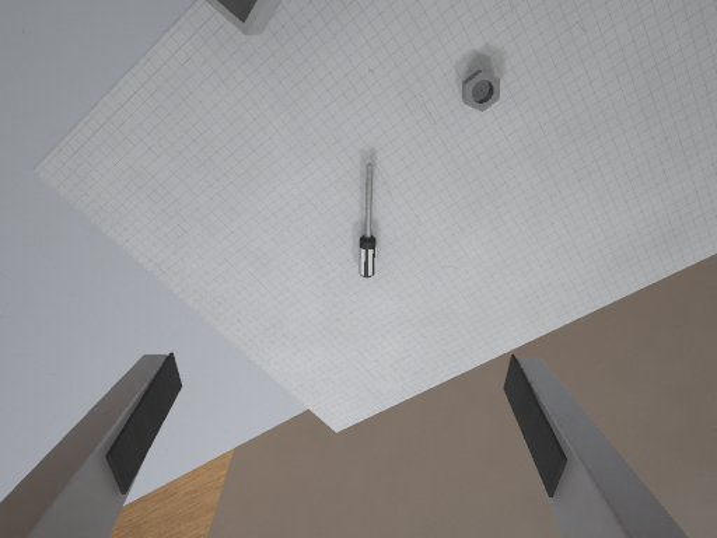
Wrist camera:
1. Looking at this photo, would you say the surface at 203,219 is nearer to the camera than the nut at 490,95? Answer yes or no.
no
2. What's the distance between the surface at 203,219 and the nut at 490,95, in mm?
274 millimeters or so.
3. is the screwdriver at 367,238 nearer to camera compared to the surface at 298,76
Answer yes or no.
no
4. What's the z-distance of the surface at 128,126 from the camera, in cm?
Its depth is about 34.1 centimeters.
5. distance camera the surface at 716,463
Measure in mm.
About 504 millimeters from the camera.
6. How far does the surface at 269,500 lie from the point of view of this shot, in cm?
Its depth is about 95.6 centimeters.
